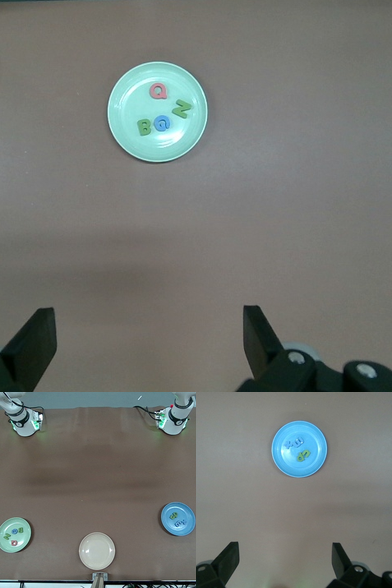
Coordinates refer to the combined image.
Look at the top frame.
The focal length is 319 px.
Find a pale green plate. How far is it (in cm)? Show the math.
Position in the image: (132, 95)
Edge pixels: (107, 111), (207, 111)
Size in the image = 207 - 107 = 100 px
Actual size: about 19.9 cm
Distance = focal length * actual size / size in the image = 319 * 19.9 / 100 = 63.5 cm
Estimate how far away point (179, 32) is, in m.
0.65
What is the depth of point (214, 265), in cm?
66.1
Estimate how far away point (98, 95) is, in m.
0.66
